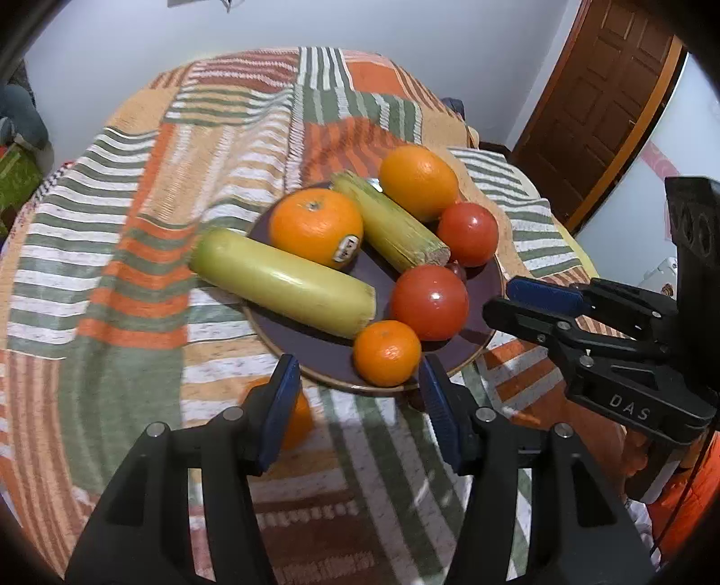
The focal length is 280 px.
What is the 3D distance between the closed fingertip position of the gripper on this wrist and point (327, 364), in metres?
0.02

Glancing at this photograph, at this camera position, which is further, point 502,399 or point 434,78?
point 434,78

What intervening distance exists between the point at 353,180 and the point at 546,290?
16.2 cm

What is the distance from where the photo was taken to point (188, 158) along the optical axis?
23.8 centimetres

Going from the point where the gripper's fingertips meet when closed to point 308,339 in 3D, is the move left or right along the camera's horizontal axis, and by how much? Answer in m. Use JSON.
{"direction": "left", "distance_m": 0.030}

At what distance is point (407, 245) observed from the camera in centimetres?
17.7

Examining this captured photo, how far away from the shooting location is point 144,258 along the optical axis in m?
0.17

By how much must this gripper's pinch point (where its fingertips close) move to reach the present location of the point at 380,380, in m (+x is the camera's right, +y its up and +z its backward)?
(0.010, -0.010, -0.001)

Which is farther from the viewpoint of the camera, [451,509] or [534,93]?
[534,93]

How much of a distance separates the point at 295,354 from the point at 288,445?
0.162ft

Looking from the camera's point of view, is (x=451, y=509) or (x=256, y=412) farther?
(x=451, y=509)

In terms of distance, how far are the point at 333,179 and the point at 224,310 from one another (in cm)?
13.4

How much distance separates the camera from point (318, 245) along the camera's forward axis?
162 millimetres

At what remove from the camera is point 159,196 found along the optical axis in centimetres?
19.5

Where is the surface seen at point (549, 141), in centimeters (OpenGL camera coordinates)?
(136.9, 107.5, -144.5)

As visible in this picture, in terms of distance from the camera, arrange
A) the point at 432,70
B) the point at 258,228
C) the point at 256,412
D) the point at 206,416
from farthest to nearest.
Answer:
the point at 432,70
the point at 258,228
the point at 206,416
the point at 256,412

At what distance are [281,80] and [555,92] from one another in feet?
6.62

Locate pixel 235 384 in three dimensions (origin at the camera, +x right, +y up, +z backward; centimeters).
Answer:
(-7.1, -5.3, -13.9)

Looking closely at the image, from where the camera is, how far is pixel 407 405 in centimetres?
14.8

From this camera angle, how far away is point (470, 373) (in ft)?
0.55

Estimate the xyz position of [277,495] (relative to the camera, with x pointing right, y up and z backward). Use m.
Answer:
(-0.042, -0.104, -0.107)

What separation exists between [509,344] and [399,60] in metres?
1.48

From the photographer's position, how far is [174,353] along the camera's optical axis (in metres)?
0.14

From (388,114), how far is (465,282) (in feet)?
1.03

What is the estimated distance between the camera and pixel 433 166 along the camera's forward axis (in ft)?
0.62

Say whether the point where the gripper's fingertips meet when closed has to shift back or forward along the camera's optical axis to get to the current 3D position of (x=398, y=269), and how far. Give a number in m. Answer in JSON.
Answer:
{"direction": "forward", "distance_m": 0.061}

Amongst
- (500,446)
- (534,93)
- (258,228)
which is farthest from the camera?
(534,93)
